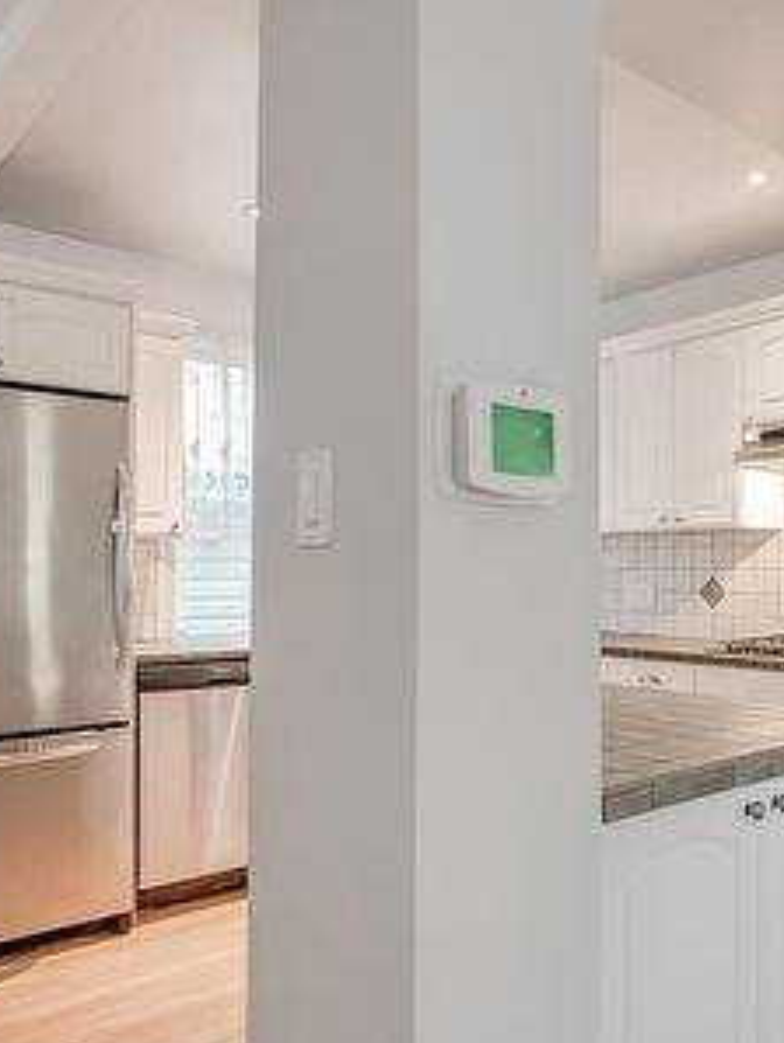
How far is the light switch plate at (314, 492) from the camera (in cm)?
113.2
